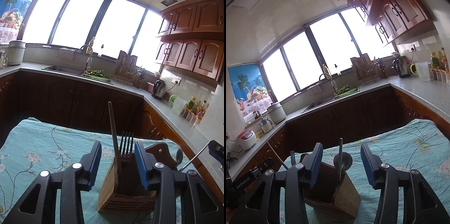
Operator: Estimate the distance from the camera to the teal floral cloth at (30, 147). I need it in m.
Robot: I'd estimate 0.26 m.
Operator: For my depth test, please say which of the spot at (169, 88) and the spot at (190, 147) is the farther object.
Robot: It would be the spot at (169, 88).
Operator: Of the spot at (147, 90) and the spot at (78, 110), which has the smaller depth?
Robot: Closer: the spot at (78, 110)
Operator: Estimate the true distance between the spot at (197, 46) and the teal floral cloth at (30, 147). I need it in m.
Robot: About 1.54 m apart.
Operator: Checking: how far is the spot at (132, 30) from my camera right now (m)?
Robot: I'd say 1.47 m.
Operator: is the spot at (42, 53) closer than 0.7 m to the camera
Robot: No
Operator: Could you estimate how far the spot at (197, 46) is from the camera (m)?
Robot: That's 0.83 m.
